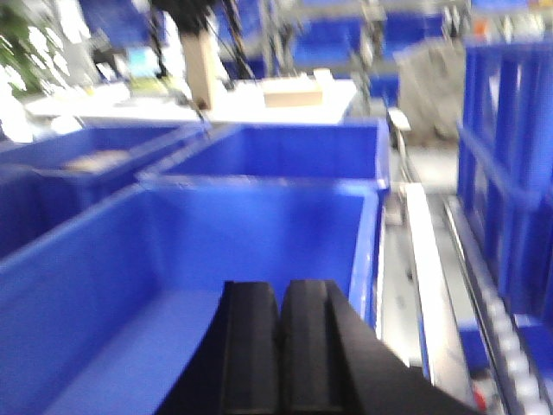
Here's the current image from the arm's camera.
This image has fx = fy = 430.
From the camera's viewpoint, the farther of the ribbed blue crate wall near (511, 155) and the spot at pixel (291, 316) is the ribbed blue crate wall near (511, 155).
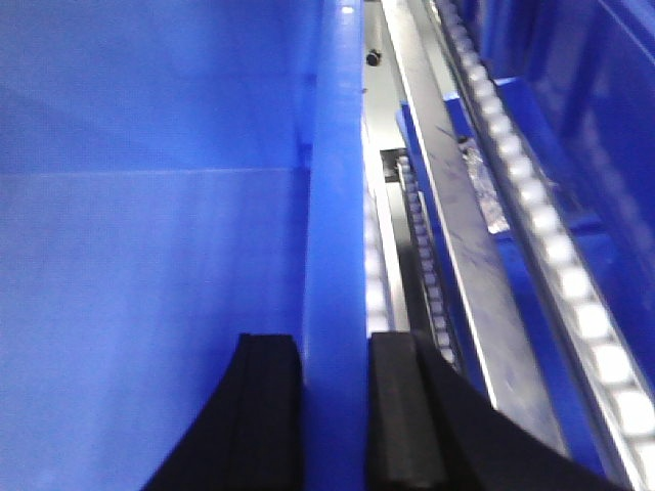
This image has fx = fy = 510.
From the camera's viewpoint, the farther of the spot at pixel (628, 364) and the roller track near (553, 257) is the roller track near (553, 257).
